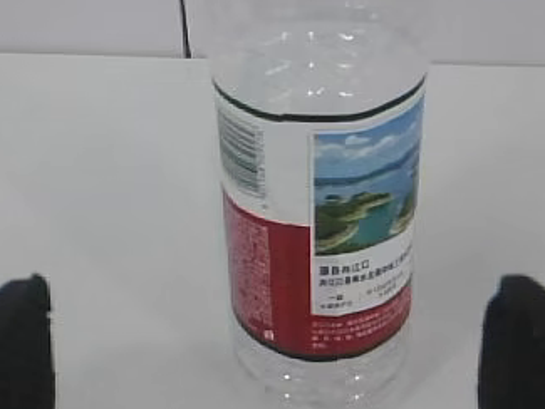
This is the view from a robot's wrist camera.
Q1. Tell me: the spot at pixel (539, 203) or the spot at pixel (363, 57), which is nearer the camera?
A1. the spot at pixel (363, 57)

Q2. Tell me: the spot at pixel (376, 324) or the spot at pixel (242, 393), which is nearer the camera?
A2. the spot at pixel (376, 324)

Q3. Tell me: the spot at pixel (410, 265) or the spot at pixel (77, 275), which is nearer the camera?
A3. the spot at pixel (410, 265)

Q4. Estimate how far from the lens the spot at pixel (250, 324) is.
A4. About 274 millimeters from the camera.

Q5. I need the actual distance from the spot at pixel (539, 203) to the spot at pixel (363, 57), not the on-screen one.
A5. I get 204 millimeters.

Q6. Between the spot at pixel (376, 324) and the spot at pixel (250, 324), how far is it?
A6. About 41 millimeters apart.

